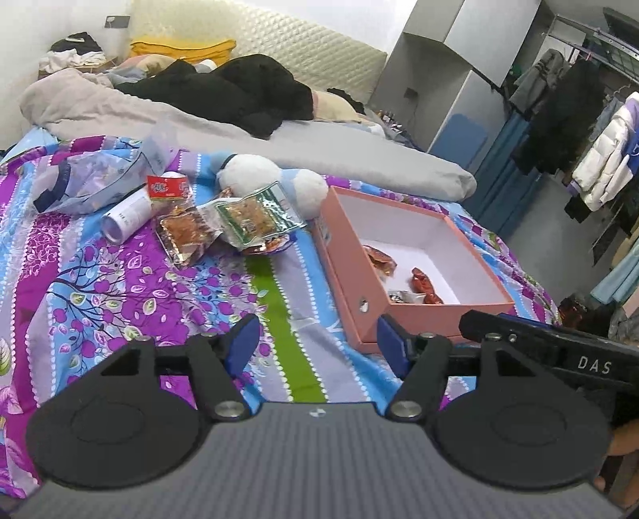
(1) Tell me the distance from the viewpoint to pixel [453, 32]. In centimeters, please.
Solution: 140.3 cm
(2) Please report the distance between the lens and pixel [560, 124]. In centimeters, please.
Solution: 111.6 cm
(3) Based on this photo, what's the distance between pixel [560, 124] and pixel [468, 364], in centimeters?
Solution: 177.8 cm
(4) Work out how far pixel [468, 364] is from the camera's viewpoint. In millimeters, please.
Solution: 89 mm
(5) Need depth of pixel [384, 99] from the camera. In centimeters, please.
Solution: 212.9 cm
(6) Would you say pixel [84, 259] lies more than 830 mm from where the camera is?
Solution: no
